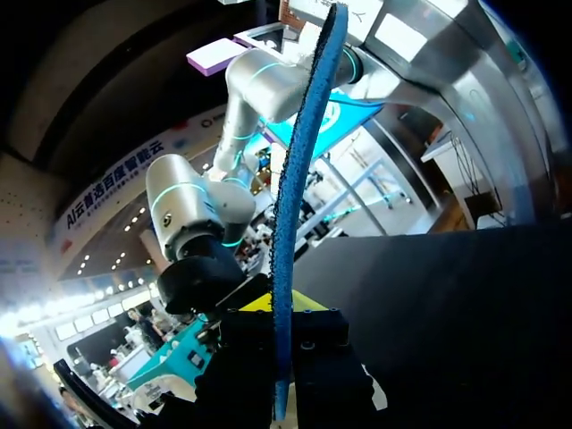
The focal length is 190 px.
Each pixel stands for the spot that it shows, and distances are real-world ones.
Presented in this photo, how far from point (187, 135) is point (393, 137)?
6668 mm

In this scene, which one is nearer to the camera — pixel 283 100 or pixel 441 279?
pixel 441 279

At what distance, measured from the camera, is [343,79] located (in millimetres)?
368

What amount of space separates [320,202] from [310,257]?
2936 millimetres

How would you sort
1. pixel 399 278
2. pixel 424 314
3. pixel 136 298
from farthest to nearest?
pixel 136 298 → pixel 399 278 → pixel 424 314

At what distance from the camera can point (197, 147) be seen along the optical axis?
19.157 ft

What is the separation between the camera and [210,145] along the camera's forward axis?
594.9 cm

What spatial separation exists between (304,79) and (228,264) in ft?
1.15

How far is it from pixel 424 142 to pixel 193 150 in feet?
21.61

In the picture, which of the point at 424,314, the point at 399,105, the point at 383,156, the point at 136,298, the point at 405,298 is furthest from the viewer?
the point at 136,298

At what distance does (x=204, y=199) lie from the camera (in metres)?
0.25

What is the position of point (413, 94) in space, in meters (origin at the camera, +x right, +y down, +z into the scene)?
(0.329, -0.319, 0.320)

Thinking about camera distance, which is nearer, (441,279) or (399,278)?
(441,279)

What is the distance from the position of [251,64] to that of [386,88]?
0.33m

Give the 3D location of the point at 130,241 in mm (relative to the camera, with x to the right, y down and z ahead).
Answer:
(-5773, 859, 5277)

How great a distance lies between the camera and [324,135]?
1443mm

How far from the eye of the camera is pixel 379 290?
30.3 centimetres

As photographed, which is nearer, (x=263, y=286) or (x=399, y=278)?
(x=263, y=286)

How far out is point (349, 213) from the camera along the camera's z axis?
4.41 metres

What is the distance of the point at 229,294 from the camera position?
18.8cm

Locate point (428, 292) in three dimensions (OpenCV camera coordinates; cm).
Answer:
(20.4, 10.5, 19.6)

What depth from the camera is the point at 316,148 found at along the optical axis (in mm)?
1451

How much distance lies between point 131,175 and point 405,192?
8.42 meters
